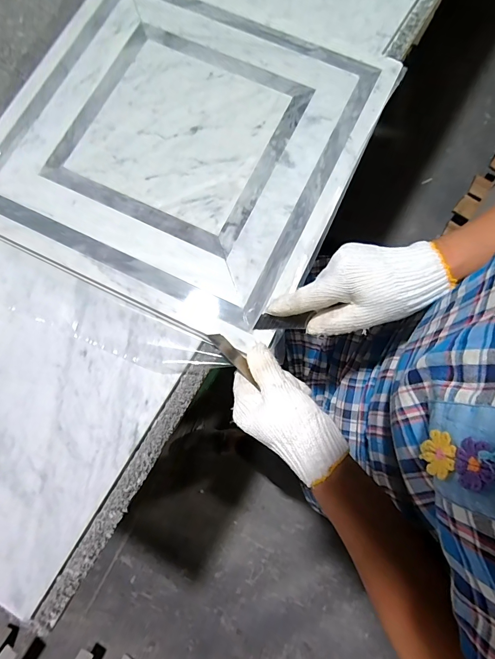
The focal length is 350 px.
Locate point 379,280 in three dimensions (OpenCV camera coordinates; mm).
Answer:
(111, -42, 291)

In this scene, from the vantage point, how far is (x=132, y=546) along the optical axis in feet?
3.611

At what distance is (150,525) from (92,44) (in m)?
1.143

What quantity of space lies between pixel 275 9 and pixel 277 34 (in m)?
0.044

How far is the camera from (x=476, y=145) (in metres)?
1.383

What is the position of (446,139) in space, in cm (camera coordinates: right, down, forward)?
(79.3, -76.1, 137.9)

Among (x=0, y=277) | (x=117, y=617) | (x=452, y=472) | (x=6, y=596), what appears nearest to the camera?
(x=452, y=472)

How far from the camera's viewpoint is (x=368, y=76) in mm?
417

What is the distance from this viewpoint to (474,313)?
8.48 inches

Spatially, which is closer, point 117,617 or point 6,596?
point 6,596

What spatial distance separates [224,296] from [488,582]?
0.938 feet

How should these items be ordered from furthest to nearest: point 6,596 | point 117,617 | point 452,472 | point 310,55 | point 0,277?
1. point 117,617
2. point 310,55
3. point 0,277
4. point 6,596
5. point 452,472

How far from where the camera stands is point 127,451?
34.9 centimetres

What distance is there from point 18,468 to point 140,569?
0.950 meters

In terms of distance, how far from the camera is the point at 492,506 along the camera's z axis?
16.4cm

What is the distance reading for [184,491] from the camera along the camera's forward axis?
1.098m

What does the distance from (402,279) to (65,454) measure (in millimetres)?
361

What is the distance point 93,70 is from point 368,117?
1.117ft

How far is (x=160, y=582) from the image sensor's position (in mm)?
1072

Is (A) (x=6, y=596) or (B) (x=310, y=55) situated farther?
(B) (x=310, y=55)

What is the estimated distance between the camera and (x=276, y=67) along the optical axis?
0.420 metres

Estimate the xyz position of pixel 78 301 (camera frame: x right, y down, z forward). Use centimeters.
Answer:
(-18.5, -3.0, 37.6)
